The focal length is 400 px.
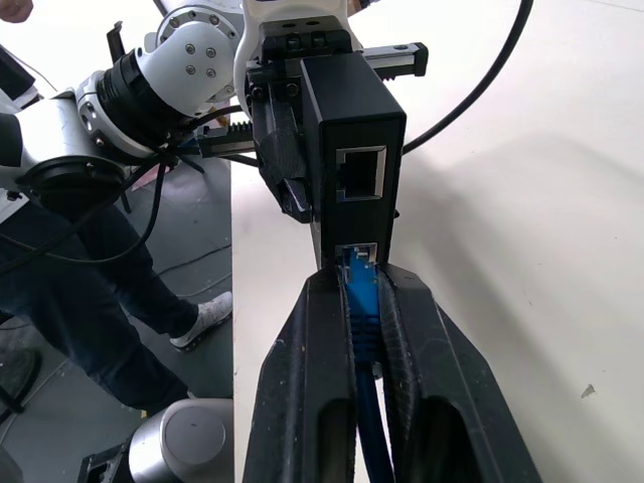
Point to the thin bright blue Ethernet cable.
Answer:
(362, 313)

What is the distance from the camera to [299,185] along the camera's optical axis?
0.106 m

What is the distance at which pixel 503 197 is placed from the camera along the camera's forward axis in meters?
0.245

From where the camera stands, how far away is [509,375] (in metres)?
0.176

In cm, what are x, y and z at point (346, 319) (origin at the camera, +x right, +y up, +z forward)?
(0.5, -1.4, 7.1)

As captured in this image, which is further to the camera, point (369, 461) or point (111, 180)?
point (111, 180)

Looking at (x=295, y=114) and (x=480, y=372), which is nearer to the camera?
(x=480, y=372)

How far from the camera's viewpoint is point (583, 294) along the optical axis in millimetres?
186

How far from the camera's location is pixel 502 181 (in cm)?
25.3

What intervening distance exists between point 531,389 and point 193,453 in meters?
0.267

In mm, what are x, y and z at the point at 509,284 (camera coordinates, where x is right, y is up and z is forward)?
(100, -22, 205)

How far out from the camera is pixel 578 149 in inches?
9.72

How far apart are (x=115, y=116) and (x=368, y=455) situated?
248 mm

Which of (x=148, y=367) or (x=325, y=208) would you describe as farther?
(x=148, y=367)

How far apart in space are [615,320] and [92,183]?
30.5 centimetres

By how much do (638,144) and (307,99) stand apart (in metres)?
0.238

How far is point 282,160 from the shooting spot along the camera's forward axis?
4.43 inches

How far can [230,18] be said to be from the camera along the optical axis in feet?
0.690
